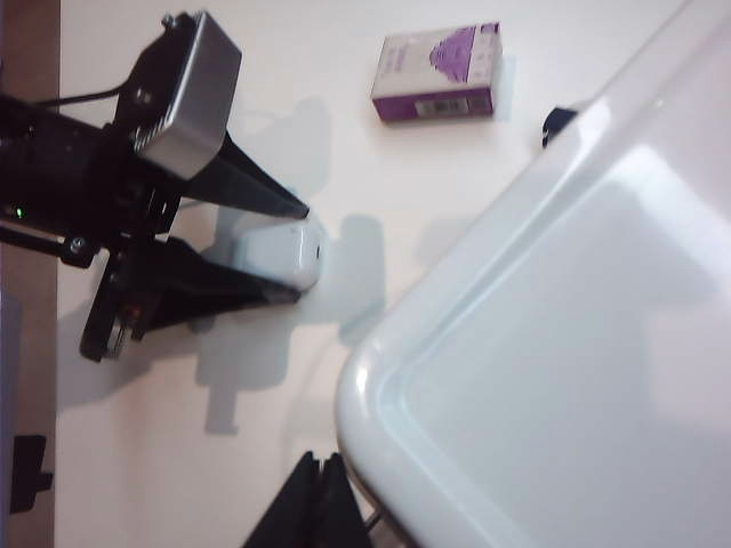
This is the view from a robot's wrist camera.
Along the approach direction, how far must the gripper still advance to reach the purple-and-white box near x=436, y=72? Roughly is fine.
270 mm

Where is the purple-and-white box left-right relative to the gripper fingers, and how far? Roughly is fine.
right: 42 mm

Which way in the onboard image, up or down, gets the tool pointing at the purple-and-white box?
up

